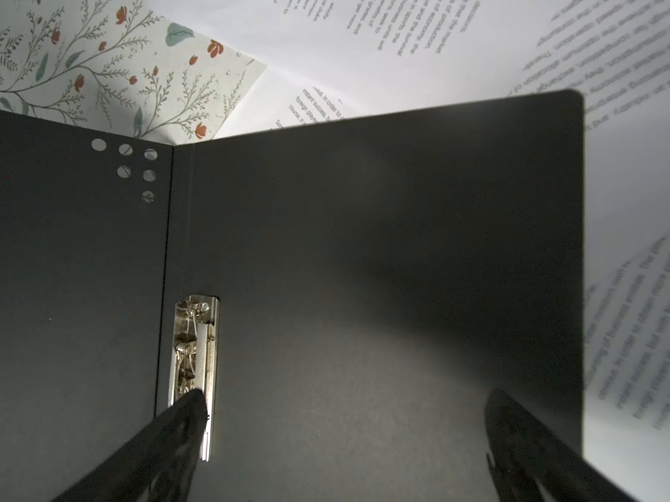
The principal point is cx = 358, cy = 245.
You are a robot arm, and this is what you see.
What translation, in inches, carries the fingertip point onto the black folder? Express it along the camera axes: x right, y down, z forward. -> (0.7, -2.0, 2.4)
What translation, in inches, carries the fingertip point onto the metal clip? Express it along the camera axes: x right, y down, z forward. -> (-4.1, 1.3, 3.9)
